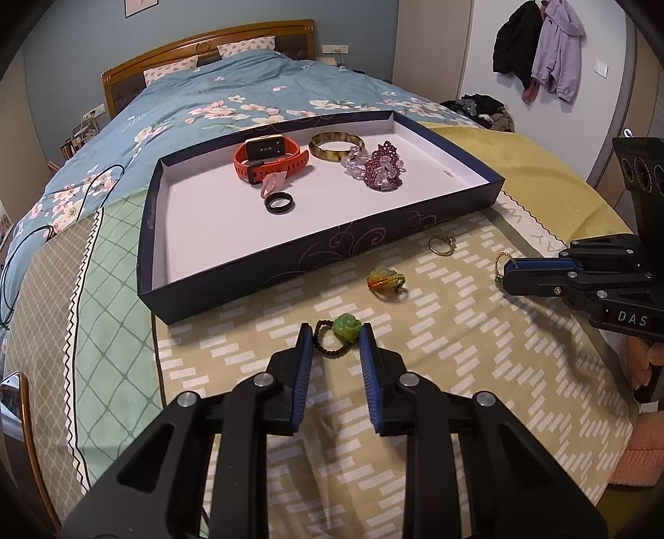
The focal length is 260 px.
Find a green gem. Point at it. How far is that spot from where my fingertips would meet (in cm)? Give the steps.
Where the fingertips would meet: pixel (334, 333), depth ≈ 13.1 cm
Green gem: pixel (347, 326), depth ≈ 12.5 cm
Ahead = object depth − fingertip depth = 12.5 − 13.1 = -0.6 cm
Right of the fingertips ≈ 0.6 cm
Down from the fingertips ≈ -0.5 cm
Straight-line distance = √(ahead² + right² + down²) = √((-0.6)² + 0.6² + (-0.5)²) = 1.0 cm
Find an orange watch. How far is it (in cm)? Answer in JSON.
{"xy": [261, 152], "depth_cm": 23.9}
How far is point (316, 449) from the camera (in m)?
0.09
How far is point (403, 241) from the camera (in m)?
0.18
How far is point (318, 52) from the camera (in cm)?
165.7
